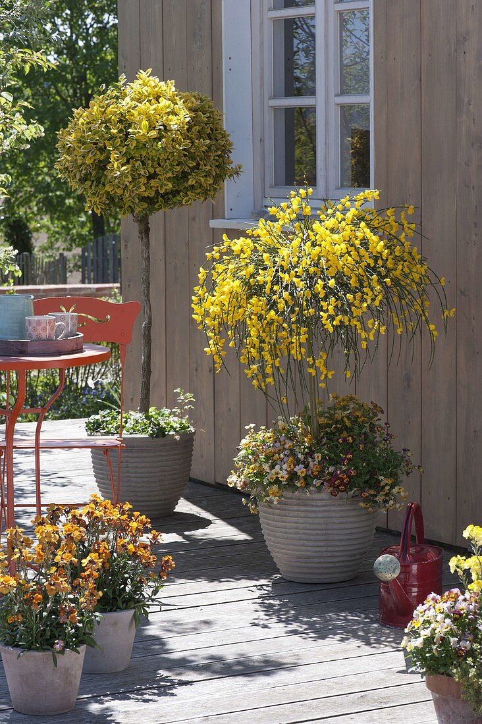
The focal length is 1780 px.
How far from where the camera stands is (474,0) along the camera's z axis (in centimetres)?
664

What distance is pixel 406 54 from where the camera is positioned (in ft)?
23.5

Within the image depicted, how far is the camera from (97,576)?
4.92 m

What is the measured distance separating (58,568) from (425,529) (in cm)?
273

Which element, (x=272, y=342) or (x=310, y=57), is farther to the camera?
(x=310, y=57)

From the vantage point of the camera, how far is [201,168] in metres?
7.85

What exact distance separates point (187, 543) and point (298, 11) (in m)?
2.58

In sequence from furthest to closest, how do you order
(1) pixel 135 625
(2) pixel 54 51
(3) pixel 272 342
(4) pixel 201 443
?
(2) pixel 54 51, (4) pixel 201 443, (3) pixel 272 342, (1) pixel 135 625

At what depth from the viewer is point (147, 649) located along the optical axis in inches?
222

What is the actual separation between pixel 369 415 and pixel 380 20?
5.66 feet

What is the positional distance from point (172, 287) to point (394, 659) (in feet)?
15.0

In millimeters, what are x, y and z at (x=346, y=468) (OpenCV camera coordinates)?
(374, 381, 6335)

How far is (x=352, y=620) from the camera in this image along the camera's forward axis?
597 centimetres

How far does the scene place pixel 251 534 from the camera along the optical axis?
25.8ft

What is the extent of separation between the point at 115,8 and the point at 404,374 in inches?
831

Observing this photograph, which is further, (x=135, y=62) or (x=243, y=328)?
(x=135, y=62)

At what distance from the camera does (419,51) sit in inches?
279

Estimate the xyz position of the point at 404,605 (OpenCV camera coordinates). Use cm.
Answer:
(53, 80, 580)

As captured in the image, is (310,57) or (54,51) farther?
(54,51)

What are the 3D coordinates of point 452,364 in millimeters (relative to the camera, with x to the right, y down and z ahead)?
(834, 12, 7005)

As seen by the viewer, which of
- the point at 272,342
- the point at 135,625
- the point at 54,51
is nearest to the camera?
the point at 135,625

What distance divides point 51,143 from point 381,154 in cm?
2079

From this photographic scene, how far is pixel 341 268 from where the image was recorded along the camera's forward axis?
19.8ft
